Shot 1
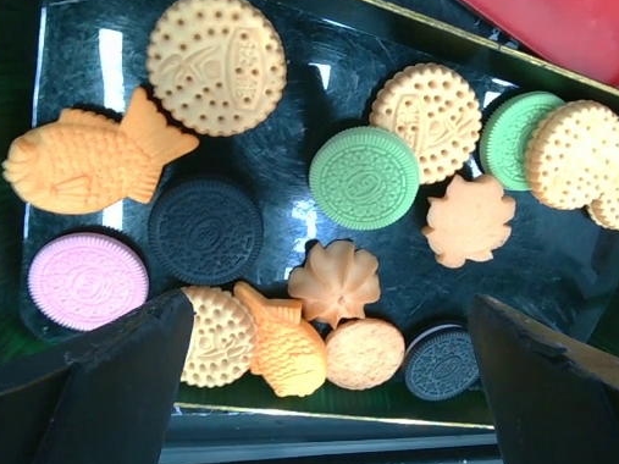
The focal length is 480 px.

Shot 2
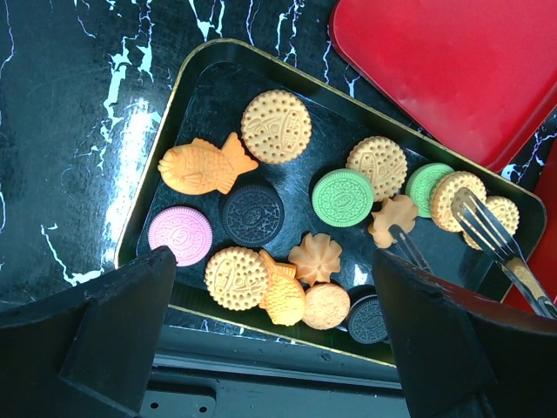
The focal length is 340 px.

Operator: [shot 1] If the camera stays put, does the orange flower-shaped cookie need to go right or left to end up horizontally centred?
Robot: left
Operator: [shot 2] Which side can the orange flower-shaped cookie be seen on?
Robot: right
